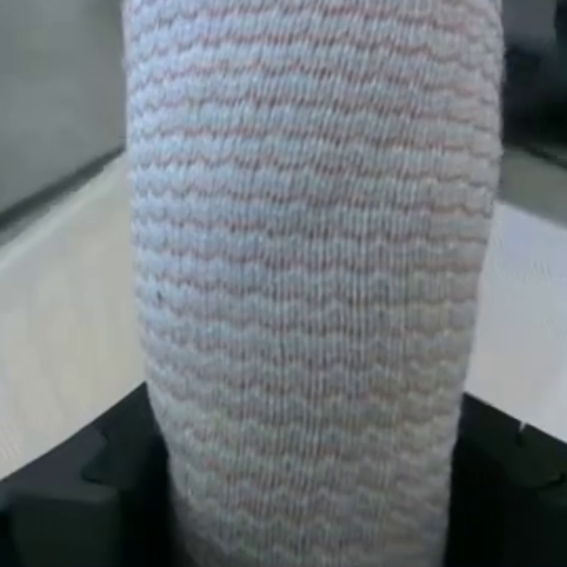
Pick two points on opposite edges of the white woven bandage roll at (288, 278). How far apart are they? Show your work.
True span ≈ 4.2 cm
Opposite edges: (135, 278), (477, 278)
Span in the image = 477 - 135 = 342 px
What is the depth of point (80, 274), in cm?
26.9
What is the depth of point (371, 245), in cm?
5.9
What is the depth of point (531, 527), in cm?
5.9
